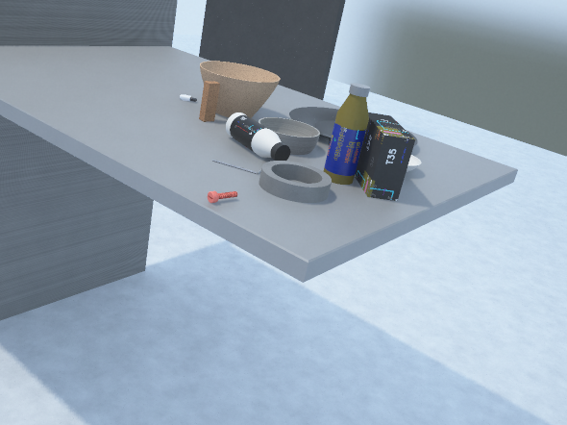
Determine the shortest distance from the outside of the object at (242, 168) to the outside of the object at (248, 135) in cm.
Approximately 2.7 centimetres

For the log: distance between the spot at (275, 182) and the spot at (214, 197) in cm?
Approximately 10.7 centimetres

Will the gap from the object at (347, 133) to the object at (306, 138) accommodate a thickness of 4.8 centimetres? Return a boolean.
True

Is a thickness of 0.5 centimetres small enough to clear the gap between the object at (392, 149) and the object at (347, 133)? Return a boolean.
True

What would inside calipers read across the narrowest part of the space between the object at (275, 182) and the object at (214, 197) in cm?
Approximately 6.4 centimetres

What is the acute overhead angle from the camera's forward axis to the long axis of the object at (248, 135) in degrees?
Approximately 39°

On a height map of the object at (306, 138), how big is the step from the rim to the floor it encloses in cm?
Approximately 3.1 centimetres

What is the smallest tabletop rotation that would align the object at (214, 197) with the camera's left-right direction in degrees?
Approximately 41°

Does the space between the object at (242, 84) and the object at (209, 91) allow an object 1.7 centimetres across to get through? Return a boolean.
False

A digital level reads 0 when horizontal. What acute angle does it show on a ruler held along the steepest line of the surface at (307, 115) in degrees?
Approximately 13°

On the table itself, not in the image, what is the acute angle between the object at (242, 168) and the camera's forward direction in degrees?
Approximately 77°

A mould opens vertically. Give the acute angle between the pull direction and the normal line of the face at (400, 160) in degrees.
Approximately 90°

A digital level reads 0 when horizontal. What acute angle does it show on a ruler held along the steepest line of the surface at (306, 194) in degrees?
Approximately 90°

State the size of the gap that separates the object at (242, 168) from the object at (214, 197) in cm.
Approximately 11.5 centimetres

